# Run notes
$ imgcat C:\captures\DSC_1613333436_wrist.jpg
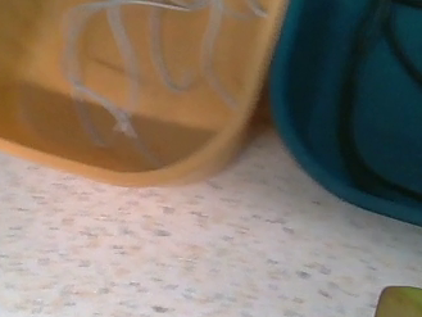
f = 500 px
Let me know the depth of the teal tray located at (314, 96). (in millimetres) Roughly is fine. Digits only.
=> 255
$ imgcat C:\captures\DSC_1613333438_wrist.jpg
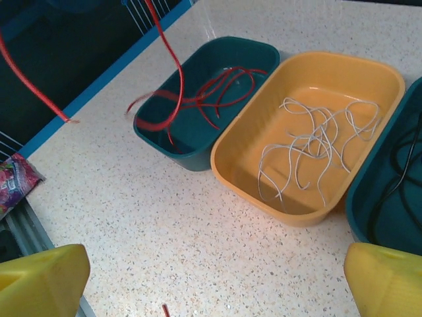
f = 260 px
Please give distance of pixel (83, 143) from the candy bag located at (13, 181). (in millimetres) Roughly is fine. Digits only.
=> 144
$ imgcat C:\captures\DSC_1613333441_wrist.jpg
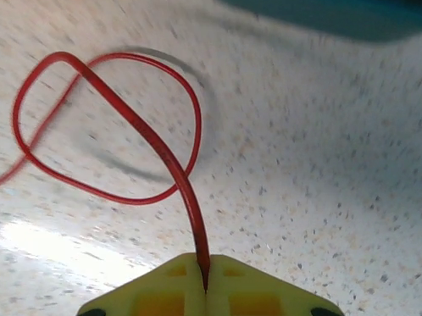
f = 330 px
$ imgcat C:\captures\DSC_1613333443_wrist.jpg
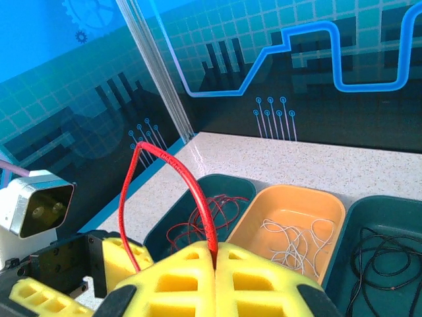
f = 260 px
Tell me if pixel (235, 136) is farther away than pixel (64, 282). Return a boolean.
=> True
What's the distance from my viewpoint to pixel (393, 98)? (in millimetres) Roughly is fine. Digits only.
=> 514
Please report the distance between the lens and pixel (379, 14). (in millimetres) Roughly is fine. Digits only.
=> 447
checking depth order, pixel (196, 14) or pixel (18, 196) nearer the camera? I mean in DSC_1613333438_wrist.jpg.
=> pixel (18, 196)
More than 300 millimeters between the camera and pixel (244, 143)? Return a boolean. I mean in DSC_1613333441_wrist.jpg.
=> False
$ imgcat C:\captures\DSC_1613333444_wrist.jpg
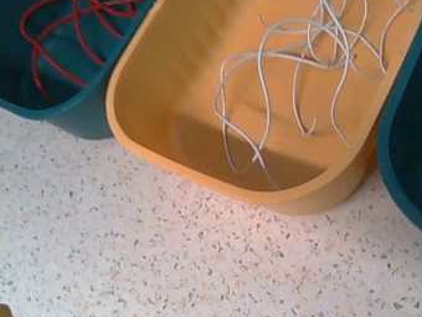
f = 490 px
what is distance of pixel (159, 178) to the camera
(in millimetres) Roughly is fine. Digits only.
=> 339
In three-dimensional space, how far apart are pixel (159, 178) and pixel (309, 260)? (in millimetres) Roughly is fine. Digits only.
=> 120
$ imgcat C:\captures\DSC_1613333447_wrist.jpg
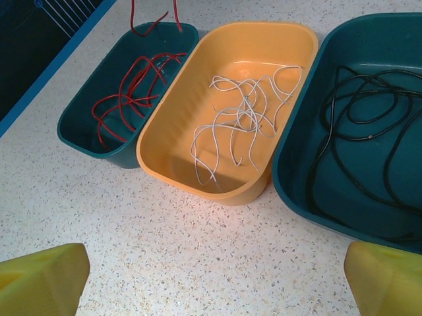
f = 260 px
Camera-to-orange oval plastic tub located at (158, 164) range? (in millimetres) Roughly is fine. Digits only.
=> 334
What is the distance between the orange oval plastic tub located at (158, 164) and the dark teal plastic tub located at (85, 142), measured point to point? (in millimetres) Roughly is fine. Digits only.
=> 160
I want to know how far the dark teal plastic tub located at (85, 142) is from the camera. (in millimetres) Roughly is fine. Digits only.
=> 414
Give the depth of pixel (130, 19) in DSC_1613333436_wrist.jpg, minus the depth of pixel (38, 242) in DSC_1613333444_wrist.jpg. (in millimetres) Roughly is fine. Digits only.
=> -72
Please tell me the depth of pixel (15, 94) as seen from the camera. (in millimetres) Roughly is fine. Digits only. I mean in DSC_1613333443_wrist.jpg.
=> 588
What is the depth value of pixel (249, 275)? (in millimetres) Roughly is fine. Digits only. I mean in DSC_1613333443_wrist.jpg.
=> 71
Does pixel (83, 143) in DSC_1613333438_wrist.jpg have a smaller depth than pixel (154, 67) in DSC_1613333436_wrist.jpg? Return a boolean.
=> False
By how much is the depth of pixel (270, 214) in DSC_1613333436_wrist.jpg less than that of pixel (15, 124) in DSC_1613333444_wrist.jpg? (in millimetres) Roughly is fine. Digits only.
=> 172
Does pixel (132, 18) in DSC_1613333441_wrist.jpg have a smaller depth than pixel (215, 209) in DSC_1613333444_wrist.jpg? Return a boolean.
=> True
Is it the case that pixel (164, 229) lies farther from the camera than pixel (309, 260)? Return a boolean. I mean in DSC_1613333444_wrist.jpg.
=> True
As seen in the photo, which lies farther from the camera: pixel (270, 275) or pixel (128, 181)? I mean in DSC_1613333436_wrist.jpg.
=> pixel (270, 275)
